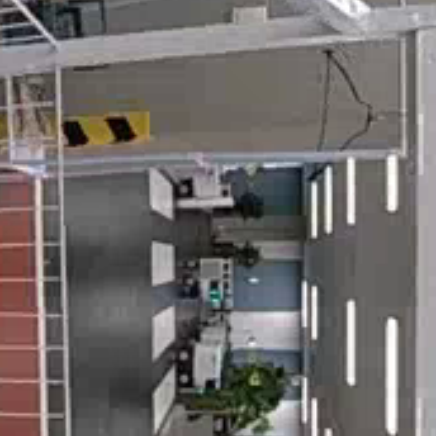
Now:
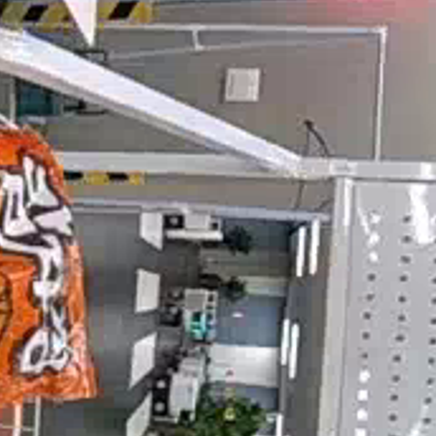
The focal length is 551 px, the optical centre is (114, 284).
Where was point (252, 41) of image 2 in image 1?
out of view
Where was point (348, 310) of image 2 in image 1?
out of view
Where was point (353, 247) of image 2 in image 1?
out of view
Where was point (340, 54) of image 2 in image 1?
out of view
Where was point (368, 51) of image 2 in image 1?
out of view
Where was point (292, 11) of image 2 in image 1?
out of view
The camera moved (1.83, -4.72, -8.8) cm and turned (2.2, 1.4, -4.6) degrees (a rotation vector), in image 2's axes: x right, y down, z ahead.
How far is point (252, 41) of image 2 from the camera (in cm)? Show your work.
Match in image 1: out of view, so can't triangulate
Estimated depth ~ 203.4 cm
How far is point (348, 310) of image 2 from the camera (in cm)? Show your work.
Match in image 1: out of view, so can't triangulate
Estimated depth ~ 44.6 cm
